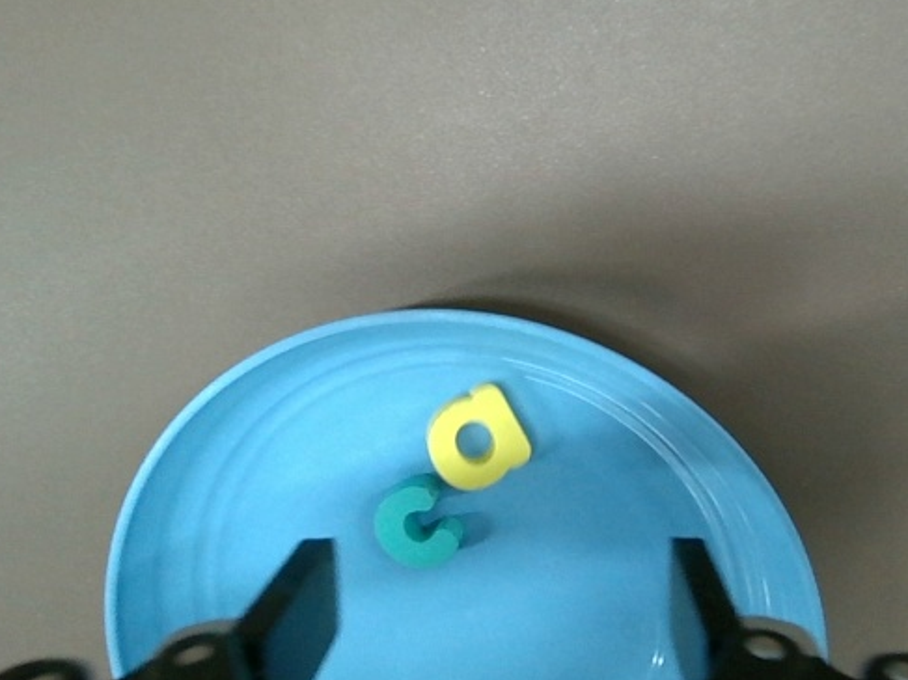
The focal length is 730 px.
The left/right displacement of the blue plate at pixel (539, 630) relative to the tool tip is 0.008 meters right.
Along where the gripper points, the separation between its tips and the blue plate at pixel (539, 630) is 0.045 meters.
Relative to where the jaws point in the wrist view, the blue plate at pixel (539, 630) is 0.042 meters down.
